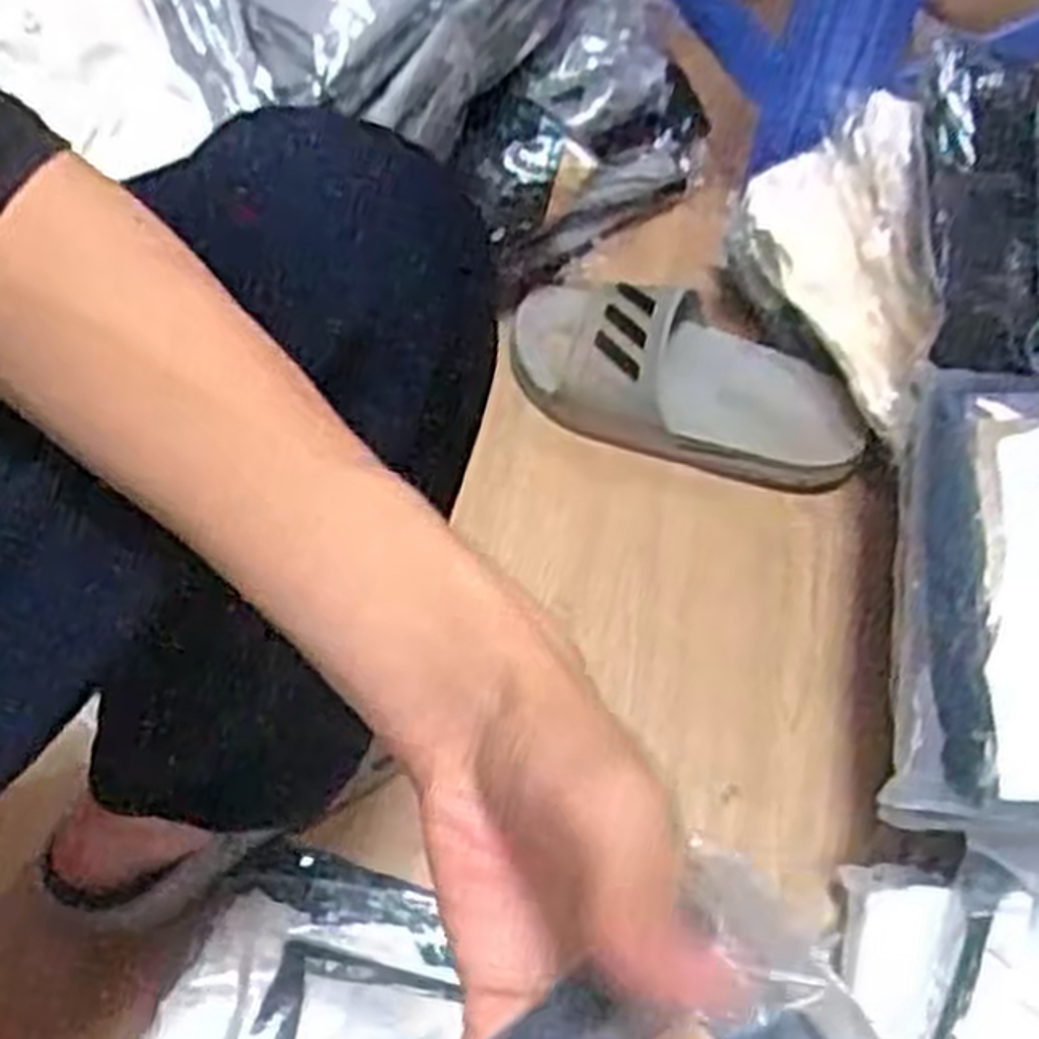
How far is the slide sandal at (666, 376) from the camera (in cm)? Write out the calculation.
Edge pixels: (507, 329), (865, 426)
Actual size ≈ 26.5 cm
Size in pixels = √((865 - 507)² + (426 - 329)²) = 371 px
Focal length ≈ 1270 px
Depth = focal length · actual size / size in pixels = 1270 · 26.5 / 371 = 90.7 cm
